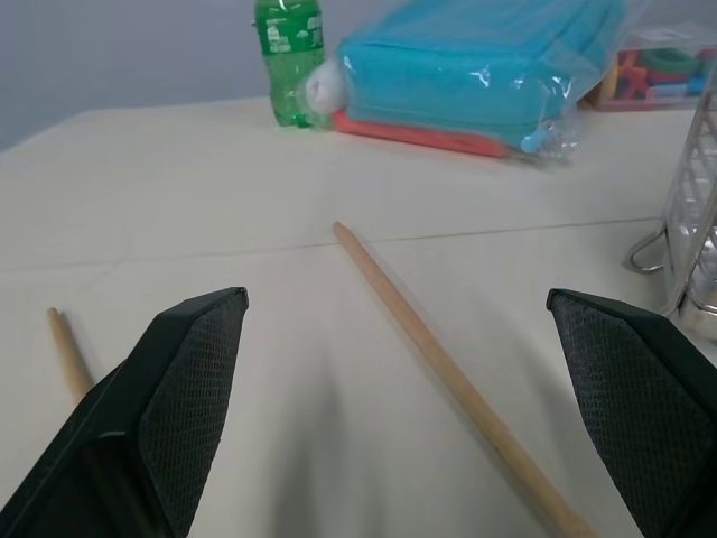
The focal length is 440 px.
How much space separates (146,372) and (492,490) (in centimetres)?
10.3

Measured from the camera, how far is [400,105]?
0.349m

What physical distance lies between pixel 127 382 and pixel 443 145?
325 millimetres

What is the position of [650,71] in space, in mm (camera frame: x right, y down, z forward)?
(246, -171, 372)

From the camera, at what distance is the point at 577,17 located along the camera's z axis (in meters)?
0.320

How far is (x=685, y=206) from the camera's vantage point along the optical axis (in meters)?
0.171

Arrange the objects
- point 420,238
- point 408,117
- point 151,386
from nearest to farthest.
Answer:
point 151,386 → point 420,238 → point 408,117

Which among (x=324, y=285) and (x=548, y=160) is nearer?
(x=324, y=285)

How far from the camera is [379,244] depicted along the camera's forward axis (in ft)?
0.793

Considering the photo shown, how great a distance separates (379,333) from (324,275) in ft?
0.171

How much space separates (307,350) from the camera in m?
0.179

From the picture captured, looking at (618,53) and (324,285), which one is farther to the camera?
(618,53)

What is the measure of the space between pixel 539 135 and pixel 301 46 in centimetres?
23.0

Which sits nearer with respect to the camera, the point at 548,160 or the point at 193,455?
the point at 193,455

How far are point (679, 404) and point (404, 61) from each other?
316 mm

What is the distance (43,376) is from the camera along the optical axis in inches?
7.09

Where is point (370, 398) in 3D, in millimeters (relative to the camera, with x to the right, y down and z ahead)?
(3, 45, 156)

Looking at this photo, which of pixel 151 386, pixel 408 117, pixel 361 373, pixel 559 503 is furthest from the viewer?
pixel 408 117

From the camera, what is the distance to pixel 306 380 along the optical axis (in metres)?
0.166

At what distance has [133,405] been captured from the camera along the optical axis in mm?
59

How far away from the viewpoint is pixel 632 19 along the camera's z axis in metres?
0.378

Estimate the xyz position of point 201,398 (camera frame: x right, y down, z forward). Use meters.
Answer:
(-0.027, 0.022, 0.075)

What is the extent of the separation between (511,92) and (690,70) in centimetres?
20.0
